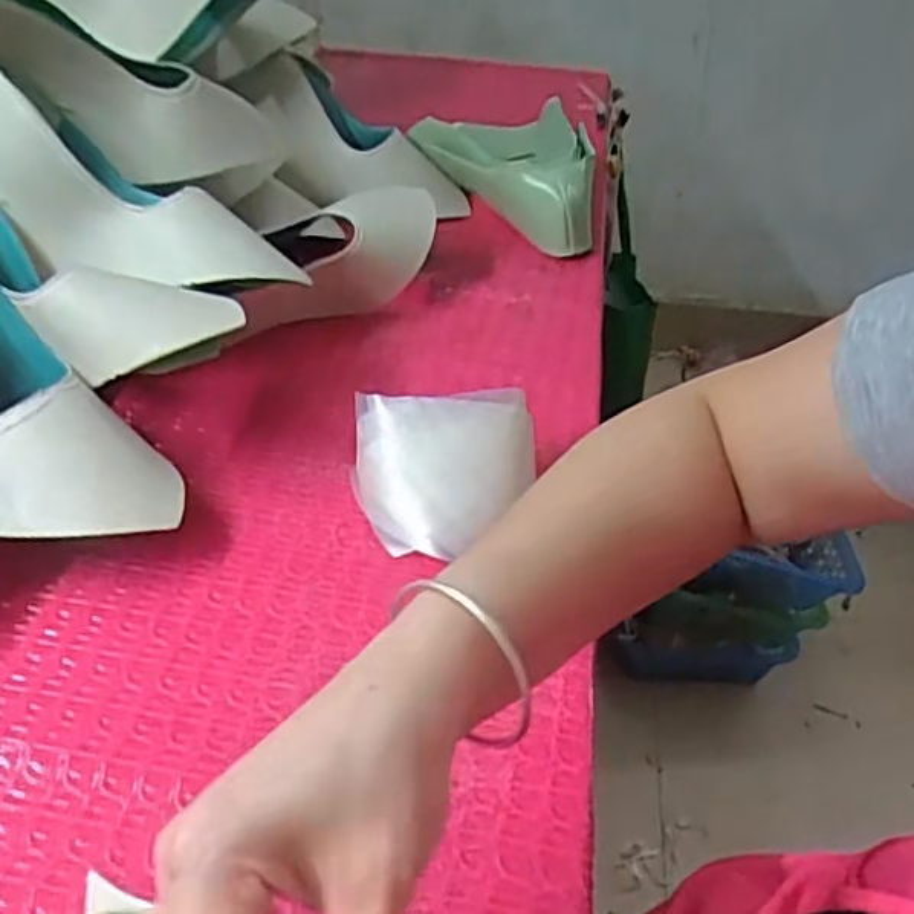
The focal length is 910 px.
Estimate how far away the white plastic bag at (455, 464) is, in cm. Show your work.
Edge pixels: (353, 474), (536, 474)
True size ≈ 9.9 cm
Size in the image = 536 − 353 = 183 px
Depth = focal length × true size / size in the image = 910 × 9.9 / 183 = 49.2 cm
